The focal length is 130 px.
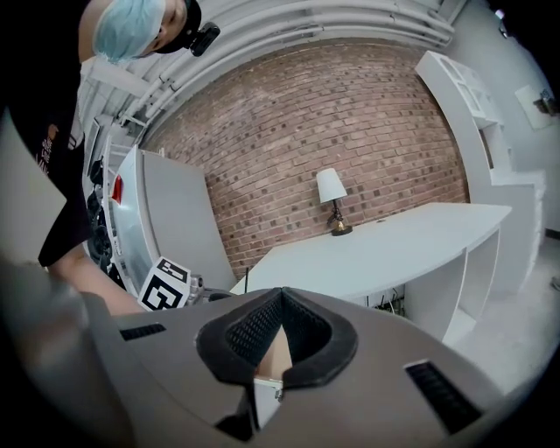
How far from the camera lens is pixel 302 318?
7.0 centimetres

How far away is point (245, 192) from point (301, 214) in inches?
17.76

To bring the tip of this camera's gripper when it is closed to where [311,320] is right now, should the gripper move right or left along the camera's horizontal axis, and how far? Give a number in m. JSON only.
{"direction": "right", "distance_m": 0.024}

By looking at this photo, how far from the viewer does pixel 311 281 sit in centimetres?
38.1

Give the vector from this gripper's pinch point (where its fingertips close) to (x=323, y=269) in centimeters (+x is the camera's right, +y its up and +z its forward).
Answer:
(15.2, -11.6, 32.0)

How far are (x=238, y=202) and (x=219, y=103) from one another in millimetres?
1011

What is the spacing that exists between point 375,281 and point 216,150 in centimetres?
130.5

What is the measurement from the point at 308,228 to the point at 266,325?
0.851 meters

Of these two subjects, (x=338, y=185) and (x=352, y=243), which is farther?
(x=338, y=185)

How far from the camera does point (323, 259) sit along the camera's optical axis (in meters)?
0.510

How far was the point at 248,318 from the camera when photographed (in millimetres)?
60

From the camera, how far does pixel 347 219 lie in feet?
2.737

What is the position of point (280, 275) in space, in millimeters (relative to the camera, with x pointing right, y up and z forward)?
(-2, -212, 492)

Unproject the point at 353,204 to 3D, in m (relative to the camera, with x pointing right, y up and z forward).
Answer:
(0.486, 0.109, 0.815)

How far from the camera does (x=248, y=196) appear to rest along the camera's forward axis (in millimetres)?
973

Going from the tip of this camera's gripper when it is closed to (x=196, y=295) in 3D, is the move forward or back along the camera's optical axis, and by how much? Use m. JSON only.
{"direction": "forward", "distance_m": 0.072}

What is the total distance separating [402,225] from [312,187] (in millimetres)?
576

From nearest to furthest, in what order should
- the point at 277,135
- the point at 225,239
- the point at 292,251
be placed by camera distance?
1. the point at 292,251
2. the point at 277,135
3. the point at 225,239

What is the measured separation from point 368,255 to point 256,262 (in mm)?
822

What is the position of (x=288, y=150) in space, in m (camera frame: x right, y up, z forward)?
(0.052, 0.493, 0.870)

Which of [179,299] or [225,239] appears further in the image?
[225,239]

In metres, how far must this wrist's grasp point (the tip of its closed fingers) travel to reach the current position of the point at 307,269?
0.405

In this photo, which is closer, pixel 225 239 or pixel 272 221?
pixel 272 221

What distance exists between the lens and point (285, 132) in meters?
0.858

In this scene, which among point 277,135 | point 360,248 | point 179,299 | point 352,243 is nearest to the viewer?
point 179,299

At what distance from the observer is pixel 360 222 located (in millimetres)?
816

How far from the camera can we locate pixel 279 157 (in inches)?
34.99
